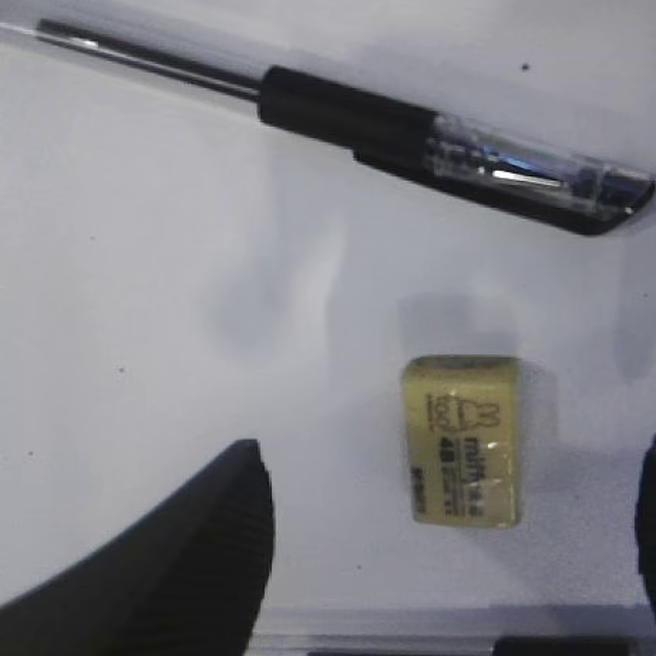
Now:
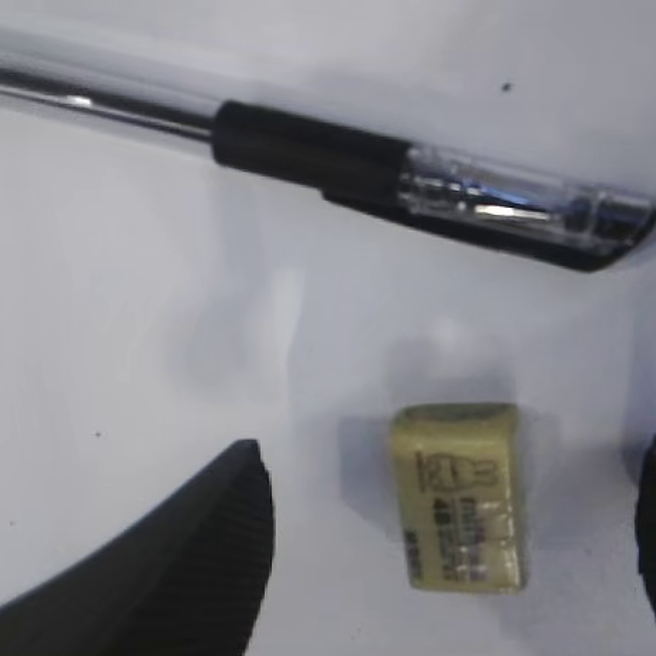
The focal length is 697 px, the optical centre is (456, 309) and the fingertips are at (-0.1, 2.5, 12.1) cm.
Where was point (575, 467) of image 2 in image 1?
[571, 418]
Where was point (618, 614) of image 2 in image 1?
[604, 557]
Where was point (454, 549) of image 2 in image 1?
[456, 486]
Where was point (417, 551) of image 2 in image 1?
[422, 486]
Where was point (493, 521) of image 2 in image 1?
[493, 460]
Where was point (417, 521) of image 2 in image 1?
[424, 458]
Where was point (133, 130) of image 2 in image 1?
[184, 87]
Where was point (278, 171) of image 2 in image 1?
[316, 132]
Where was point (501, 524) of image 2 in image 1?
[501, 463]
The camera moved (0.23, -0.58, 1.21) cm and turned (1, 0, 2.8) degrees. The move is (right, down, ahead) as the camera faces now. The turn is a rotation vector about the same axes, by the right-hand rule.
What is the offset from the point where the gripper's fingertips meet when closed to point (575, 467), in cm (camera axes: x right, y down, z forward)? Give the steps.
Same point in image 1: (571, 418)
Lens distortion: small
Without the rotation = (571, 418) rotated by (-1, 0, -2.8) degrees = (577, 425)
Disparity in y = 425 - 467 = -42 px
Pixels from centre = 425 - 309 = 116 px
Depth = (focal length × move down - pixels from centre × move ahead) / disparity = (697 × (-0.58) - 116 × 1.21) / (-42) = (-404.26 - 140.36) / (-42) = -544.62 / (-42) = 13.0 cm
Right of the camera = (x - centre x) × depth / focal length = (575 - 456) × 13.0 / 697 = 2.2 cm
Down from the camera = (y - centre y) × depth / focal length = (467 - 309) × 13.0 / 697 = 2.9 cm
From the fingertips = (right, down, depth) - fingertips = (2.2, 2.9, 13.0) - (-0.1, 2.5, 12.1) = (2.3, 0.4, 0.9) cm
If I closed now, would that point be between the fingertips? maybe
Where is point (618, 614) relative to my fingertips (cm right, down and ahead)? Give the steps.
Same point in image 1: (604, 557)
Lens distortion: small
Without the rotation = (604, 557) rotated by (-1, 0, -2.8) degrees = (617, 563)
Disparity in y = 563 - 614 = -51 px
Pixels from centre = 563 - 309 = 254 px
Depth = (focal length × move down - pixels from centre × move ahead) / disparity = (697 × (-0.58) - 254 × 1.21) / (-51) = (-404.26 - 307.34) / (-51) = -711.6 / (-51) = 14.0 cm
Right of the camera = (x - centre x) × depth / focal length = (618 - 456) × 14.0 / 697 = 3.3 cm
Down from the camera = (y - centre y) × depth / focal length = (614 - 309) × 14.0 / 697 = 6.1 cm
From the fingertips = (right, down, depth) - fingertips = (3.3, 6.1, 14.0) - (-0.1, 2.5, 12.1) = (3.4, 3.6, 1.9) cm
If I closed now, would that point be between the fingertips? no
